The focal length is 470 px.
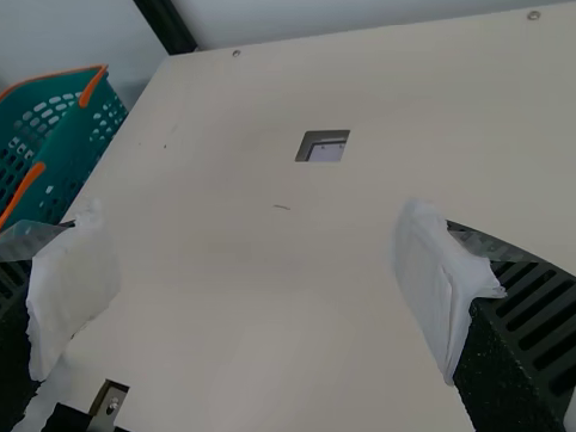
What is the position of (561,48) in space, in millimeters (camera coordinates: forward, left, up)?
(532, -306, 188)

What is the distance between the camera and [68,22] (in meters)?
0.907

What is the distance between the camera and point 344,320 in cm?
44.2

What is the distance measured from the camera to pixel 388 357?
407 millimetres

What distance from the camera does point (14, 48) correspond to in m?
1.029

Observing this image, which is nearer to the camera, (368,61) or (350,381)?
(350,381)

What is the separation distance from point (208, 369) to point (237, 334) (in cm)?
4.4

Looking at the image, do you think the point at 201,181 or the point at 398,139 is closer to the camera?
the point at 398,139

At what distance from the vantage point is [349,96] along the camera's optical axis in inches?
24.30

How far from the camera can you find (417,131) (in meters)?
0.541

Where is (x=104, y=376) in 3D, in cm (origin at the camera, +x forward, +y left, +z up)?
(50.5, 20.2, -17.7)

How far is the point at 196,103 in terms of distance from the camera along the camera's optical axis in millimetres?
738

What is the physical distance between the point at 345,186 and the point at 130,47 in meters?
0.607

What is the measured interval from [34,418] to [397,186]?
46.9cm

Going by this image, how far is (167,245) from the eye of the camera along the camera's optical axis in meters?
0.585

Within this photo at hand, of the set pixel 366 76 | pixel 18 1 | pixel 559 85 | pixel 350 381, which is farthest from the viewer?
pixel 18 1

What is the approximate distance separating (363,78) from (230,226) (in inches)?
10.42

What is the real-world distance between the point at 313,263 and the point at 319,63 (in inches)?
12.85

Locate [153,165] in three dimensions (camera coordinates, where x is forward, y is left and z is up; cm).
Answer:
(69.0, 19.8, 7.4)

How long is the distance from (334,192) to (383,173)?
5.8 centimetres

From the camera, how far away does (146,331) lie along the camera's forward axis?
20.49 inches

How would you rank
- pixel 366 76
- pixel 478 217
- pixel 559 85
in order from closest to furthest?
pixel 478 217
pixel 559 85
pixel 366 76

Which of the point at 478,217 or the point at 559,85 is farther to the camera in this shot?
the point at 559,85
